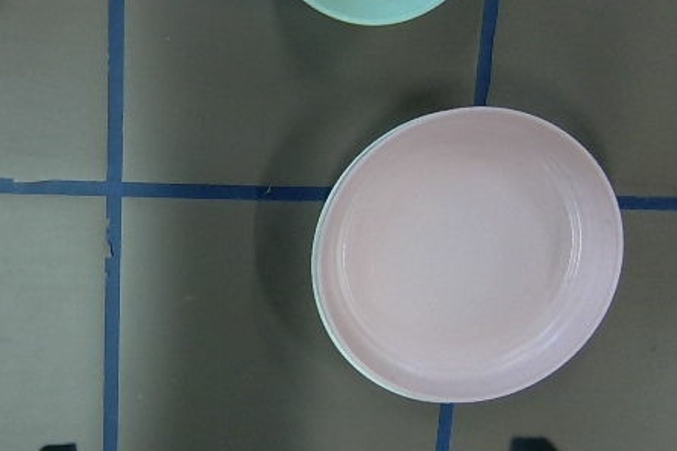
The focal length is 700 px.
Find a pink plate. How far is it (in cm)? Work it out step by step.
Position in the image: (468, 248)
Edges: (313, 255), (621, 255)
Size in the image = 621 - 313 = 308 px
Real size ≈ 20.5 cm
Depth = focal length · real size / size in the image = 700 · 20.5 / 308 = 46.6 cm
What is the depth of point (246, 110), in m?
0.47
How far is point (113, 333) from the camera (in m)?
0.48
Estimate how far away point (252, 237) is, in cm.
48.0
